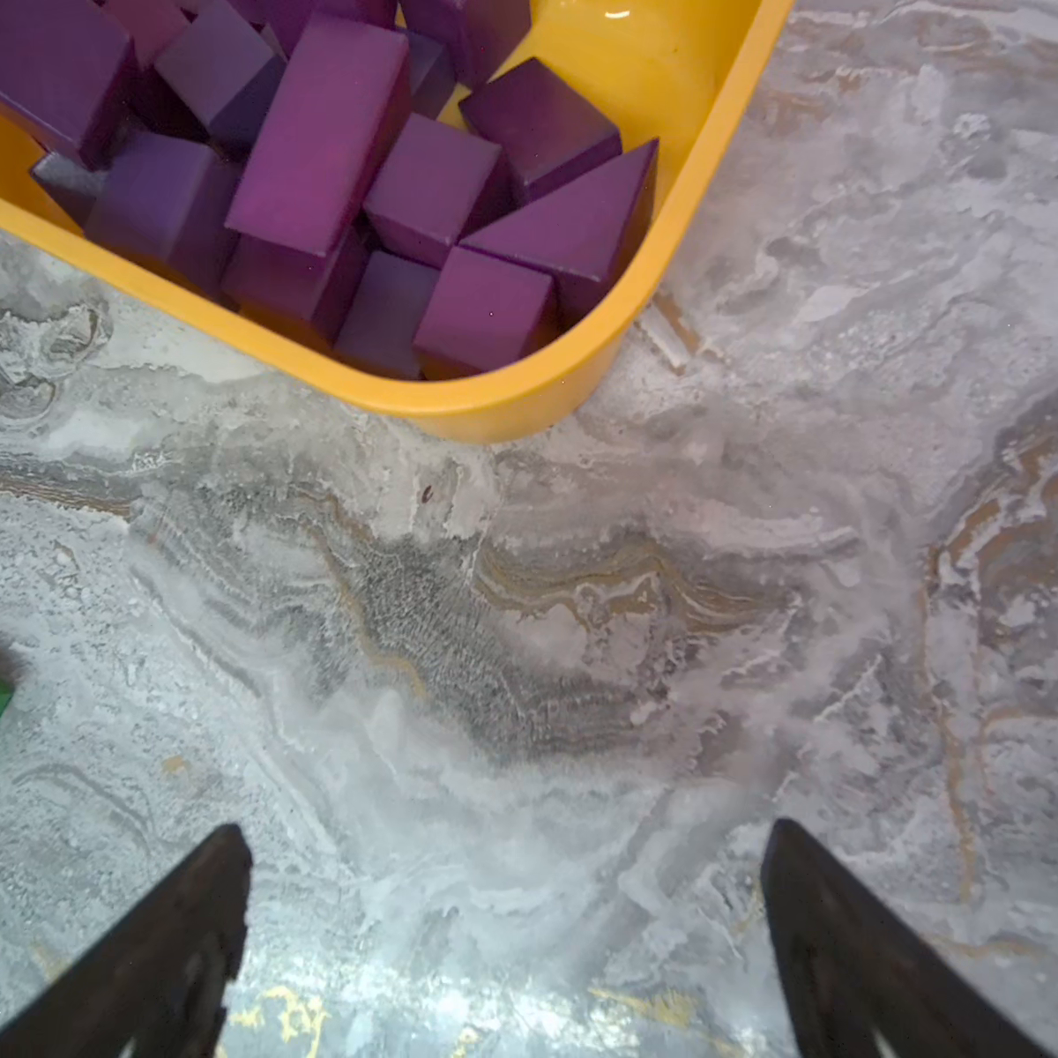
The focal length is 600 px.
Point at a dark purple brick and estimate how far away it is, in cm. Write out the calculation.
Location: (339, 112)
Opposite edges: (269, 112), (381, 158)
Span in pixels = √((381 − 269)² + (158 − 112)²) = 121 px
Actual span ≈ 3.2 cm
Distance = focal length × actual span / span in pixels = 600 × 3.2 / 121 = 15.9 cm
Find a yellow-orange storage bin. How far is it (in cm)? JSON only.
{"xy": [663, 60], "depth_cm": 18.5}
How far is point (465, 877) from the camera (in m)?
0.16
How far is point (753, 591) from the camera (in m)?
0.16
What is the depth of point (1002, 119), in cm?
17.2
